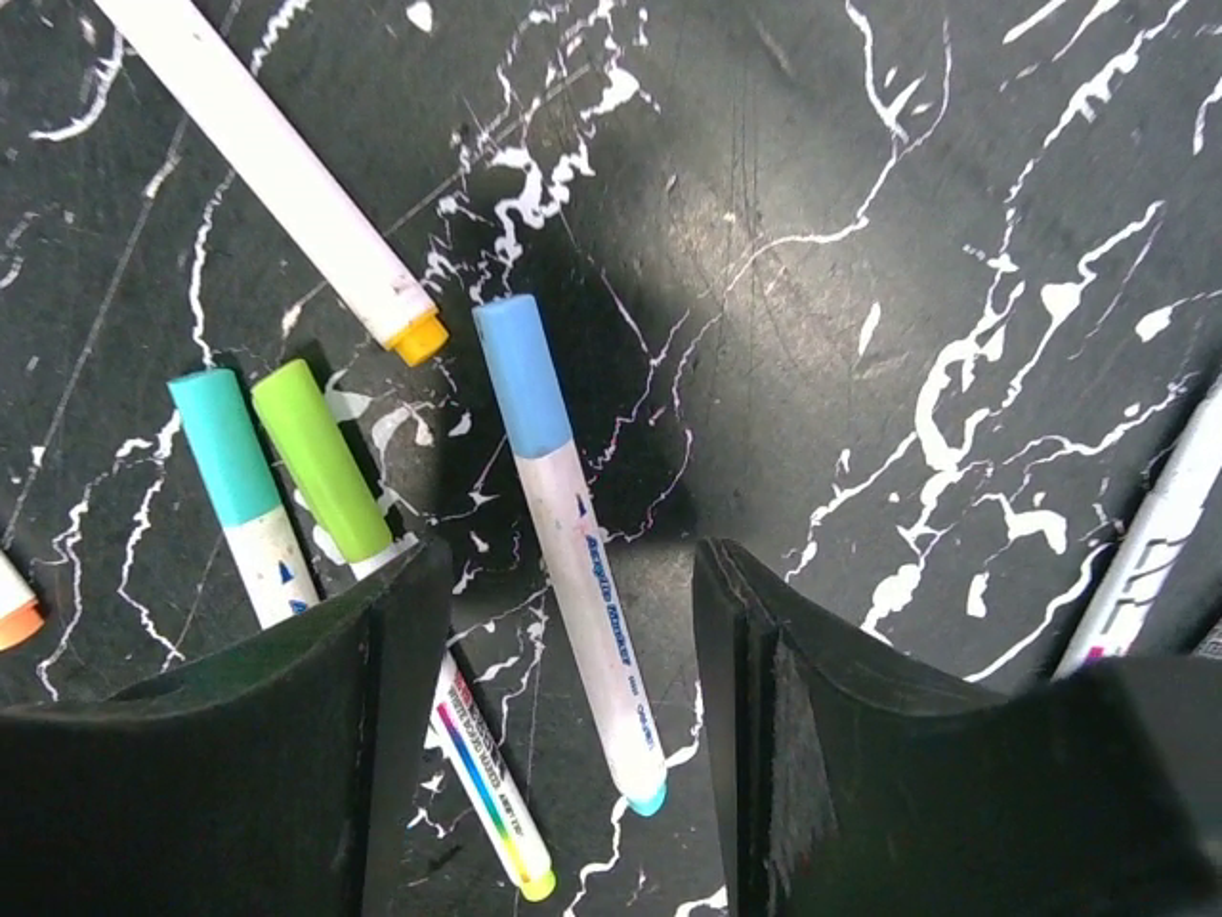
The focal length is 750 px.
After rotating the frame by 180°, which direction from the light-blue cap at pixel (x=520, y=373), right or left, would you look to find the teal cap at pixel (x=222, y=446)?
right
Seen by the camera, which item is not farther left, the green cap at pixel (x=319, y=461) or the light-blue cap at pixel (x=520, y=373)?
the light-blue cap
